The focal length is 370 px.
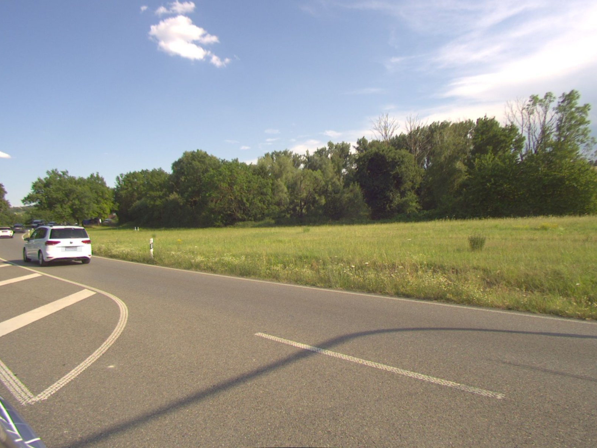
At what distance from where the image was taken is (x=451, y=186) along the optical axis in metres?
51.6

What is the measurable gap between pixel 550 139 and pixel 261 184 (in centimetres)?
5150

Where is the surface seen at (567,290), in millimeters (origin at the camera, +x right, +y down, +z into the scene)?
(5216, 1254, 7228)

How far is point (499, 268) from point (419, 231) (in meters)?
9.82

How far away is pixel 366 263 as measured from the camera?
10.6 m

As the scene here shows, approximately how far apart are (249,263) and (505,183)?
1507 inches

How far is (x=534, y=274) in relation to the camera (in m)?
8.07

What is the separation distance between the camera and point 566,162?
123 ft

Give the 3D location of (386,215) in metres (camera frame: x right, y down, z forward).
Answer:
(14.09, -1.22, 59.61)

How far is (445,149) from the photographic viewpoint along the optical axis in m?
50.6

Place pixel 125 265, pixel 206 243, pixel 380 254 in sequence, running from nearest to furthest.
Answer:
pixel 380 254
pixel 125 265
pixel 206 243

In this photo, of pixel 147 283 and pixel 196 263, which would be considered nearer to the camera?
pixel 147 283

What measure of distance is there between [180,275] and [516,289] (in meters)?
9.55

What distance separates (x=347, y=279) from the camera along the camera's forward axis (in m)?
9.56

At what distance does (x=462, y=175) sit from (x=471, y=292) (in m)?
50.6

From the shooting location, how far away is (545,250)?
10.5m

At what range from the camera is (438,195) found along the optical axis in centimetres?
5245

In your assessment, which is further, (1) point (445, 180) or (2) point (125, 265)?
(1) point (445, 180)

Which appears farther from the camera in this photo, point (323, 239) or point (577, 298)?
point (323, 239)

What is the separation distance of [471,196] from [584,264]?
41.8m

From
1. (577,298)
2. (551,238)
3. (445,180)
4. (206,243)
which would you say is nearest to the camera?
(577,298)

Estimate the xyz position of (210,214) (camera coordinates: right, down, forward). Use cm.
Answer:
(-1830, -194, 7746)

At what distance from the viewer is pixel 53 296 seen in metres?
8.43
